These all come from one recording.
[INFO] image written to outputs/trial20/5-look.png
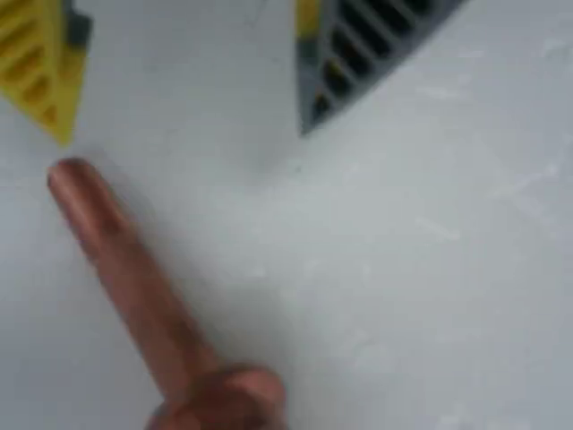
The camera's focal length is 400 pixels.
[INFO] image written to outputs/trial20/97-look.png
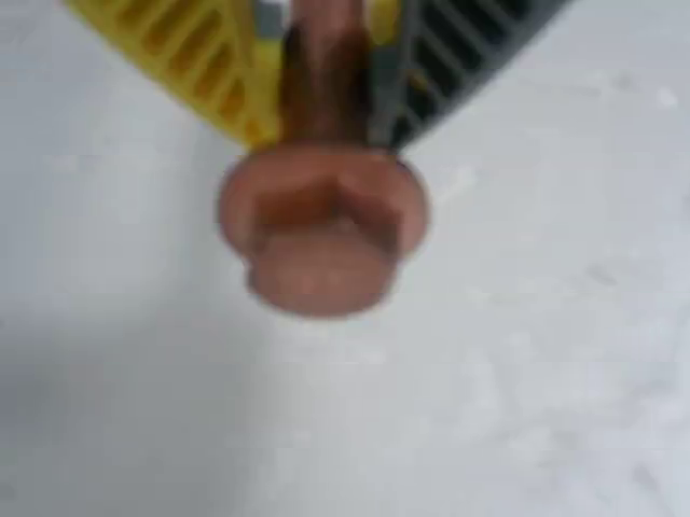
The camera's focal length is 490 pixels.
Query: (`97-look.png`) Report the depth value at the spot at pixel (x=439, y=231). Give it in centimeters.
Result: around 16.1 cm
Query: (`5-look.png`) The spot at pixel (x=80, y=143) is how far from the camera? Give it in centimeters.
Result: around 14.1 cm
